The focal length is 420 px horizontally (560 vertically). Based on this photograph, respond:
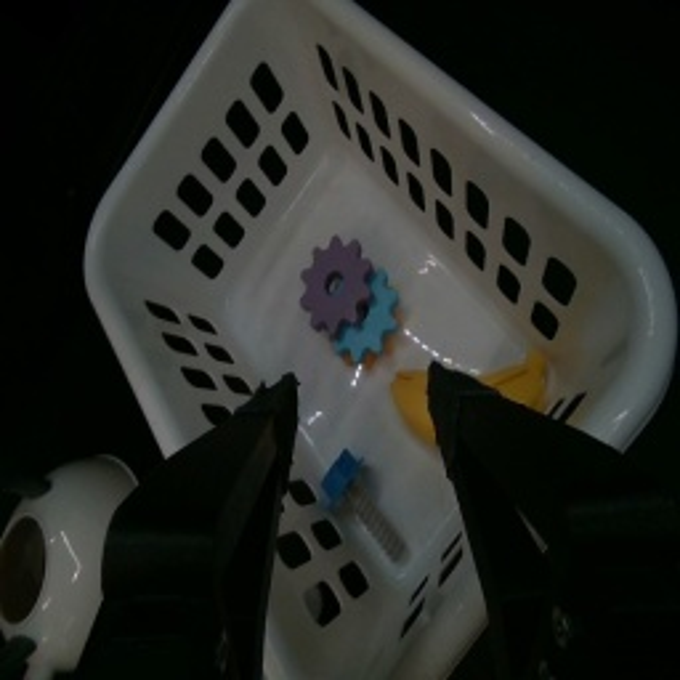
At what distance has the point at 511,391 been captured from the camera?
0.26 metres

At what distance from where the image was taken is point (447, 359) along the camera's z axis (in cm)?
29.2
